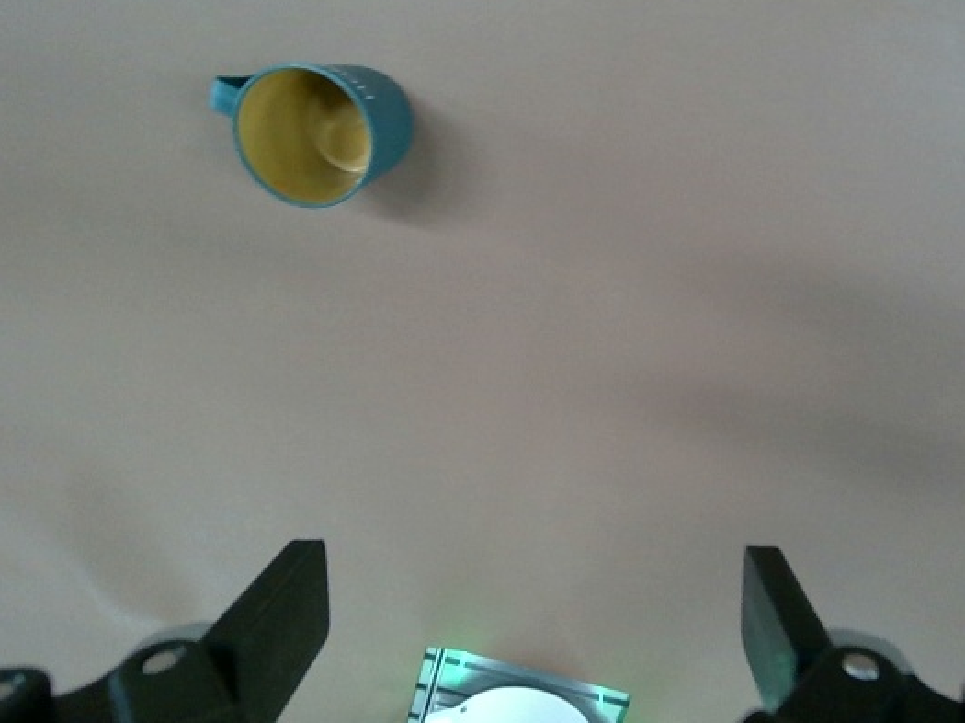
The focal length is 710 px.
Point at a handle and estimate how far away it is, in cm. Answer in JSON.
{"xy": [227, 85], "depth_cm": 42.0}
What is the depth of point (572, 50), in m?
0.473
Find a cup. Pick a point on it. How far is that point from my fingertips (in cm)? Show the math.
Where the fingertips would meet: pixel (542, 558), depth ≈ 16.4 cm
Cup: pixel (320, 131), depth ≈ 49.7 cm
Ahead = object depth - fingertip depth = 49.7 - 16.4 = 33.3 cm
Right of the fingertips ≈ -17.7 cm
Down from the fingertips ≈ -17.7 cm
Straight-line distance = √(ahead² + right² + down²) = √(33.3² + (-17.7)² + (-17.7)²) = 41.7 cm
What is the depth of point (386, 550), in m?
0.620
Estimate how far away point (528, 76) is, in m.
0.480
